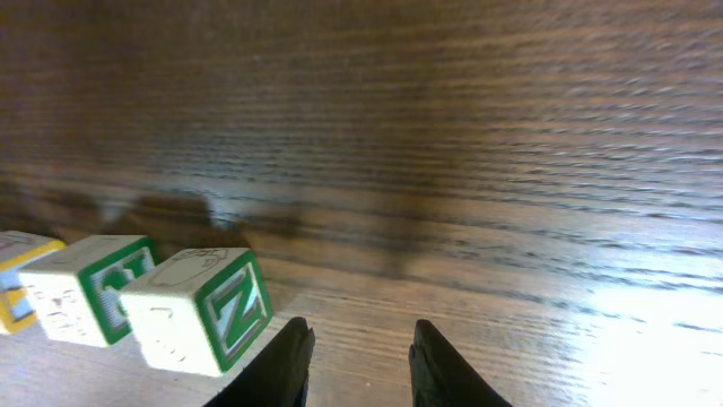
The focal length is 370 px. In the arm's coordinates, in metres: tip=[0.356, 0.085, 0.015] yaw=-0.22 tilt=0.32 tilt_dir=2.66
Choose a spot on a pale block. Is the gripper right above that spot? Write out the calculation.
Pale block: at (197, 305)
Going straight down, the gripper lands at: (381, 288)
Error right in the image ≈ -0.045 m
Error up in the image ≈ 0.002 m
Image right, in the arm's axes = (cos(yaw), sin(yaw)) = (cos(-0.22), sin(-0.22)) = (0.976, -0.218)
Image up, in the arm's axes = (-sin(yaw), cos(yaw)) = (0.218, 0.976)
Move = error right × image right + error up × image up = -0.045 × (0.976, -0.218) + 0.002 × (0.218, 0.976) = (-0.043, 0.012) m
New position = tip + move = (0.356, 0.085) + (-0.043, 0.012) = (0.313, 0.097) m
Distance to move = √((-0.043)² + 0.012²) = 0.045 m
Lined up (within 0.02 m)? 0.045 ≥ 0.02, so no
